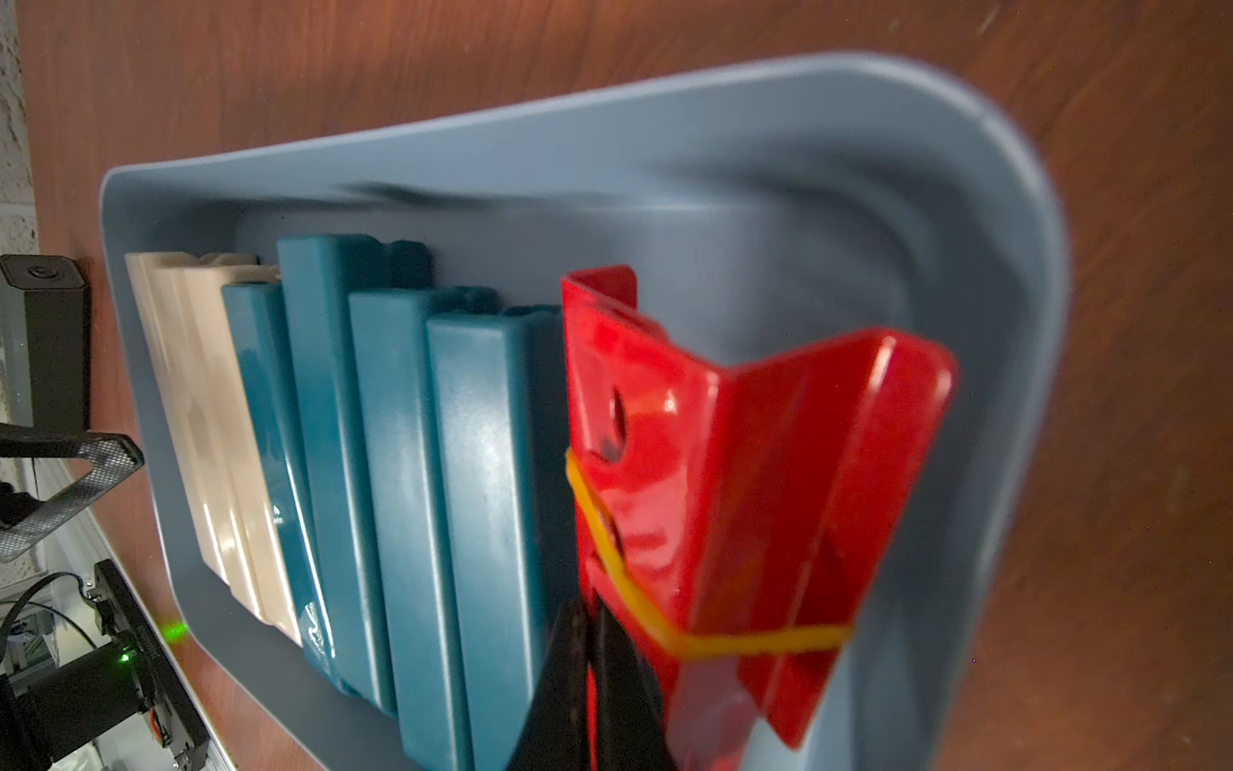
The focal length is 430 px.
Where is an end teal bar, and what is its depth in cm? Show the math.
Pixel: (331, 266)
Opposite edges: (331, 235), (395, 713)
Apparent size = sqrt((395 - 331)**2 + (713 - 235)**2) = 482 px
True size ~ 13.3 cm
Depth = focal length * true size / apparent size = 430 * 13.3 / 482 = 11.9 cm
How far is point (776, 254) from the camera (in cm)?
9.1
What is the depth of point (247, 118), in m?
0.18
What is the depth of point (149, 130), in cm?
22.4
